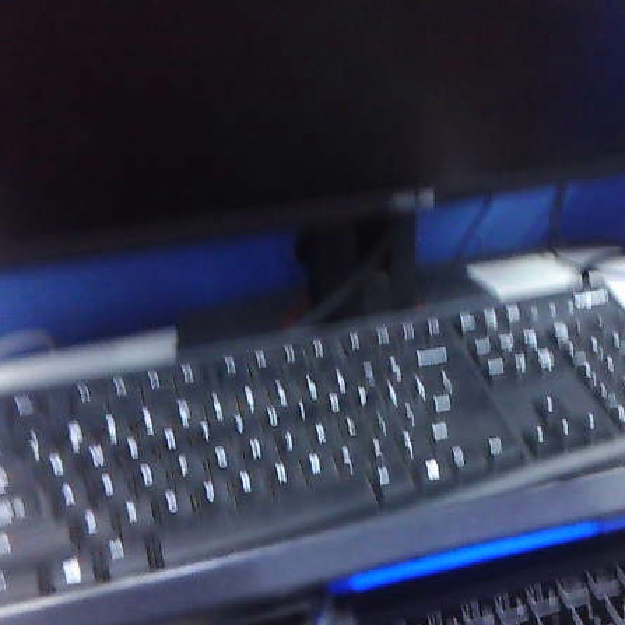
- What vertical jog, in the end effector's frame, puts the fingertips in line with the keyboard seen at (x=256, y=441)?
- Down by 150 mm.
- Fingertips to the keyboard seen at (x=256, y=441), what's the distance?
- Roughly 279 mm.
